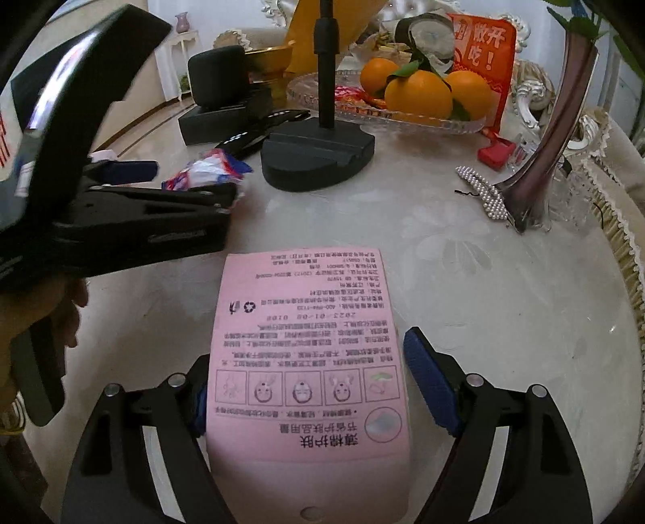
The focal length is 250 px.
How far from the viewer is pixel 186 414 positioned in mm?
61

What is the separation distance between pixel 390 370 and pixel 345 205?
0.433 ft

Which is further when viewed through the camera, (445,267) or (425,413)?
(445,267)

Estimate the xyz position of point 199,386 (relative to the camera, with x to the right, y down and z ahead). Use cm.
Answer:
(-4.5, 4.3, 7.2)

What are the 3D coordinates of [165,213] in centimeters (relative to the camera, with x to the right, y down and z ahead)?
(-6.6, -2.1, 8.4)

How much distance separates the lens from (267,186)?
0.198 meters

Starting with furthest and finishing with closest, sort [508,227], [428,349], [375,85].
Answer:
[375,85], [508,227], [428,349]

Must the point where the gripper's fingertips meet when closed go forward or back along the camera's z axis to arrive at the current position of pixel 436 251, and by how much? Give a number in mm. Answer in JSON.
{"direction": "forward", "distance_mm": 26}

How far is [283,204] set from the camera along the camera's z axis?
183 mm

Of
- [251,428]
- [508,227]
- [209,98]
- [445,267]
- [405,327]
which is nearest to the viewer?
[251,428]

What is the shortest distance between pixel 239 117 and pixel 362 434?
303mm

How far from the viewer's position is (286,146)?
0.662 ft

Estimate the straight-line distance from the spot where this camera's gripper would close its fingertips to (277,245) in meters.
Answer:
0.066

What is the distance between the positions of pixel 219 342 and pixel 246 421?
1.19 inches

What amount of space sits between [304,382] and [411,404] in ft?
0.198

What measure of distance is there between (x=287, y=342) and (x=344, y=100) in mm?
326

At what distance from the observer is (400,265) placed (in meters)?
0.148

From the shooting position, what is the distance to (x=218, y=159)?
15.3cm

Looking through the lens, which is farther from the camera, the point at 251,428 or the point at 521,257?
the point at 521,257

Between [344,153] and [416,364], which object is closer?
[416,364]

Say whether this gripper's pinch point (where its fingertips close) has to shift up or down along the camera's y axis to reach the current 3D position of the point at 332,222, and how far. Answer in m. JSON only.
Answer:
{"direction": "up", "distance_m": 0.067}

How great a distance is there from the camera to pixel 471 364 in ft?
0.356

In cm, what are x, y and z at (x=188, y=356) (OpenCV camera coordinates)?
(-7.5, 4.9, 11.2)

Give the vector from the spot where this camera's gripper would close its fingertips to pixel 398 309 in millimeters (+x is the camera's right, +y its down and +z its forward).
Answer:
(38, -12, 1)

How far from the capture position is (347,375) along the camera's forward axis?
0.250 ft

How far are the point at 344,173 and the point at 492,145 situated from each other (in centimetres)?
23.7

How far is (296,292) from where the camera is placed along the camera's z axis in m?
0.094
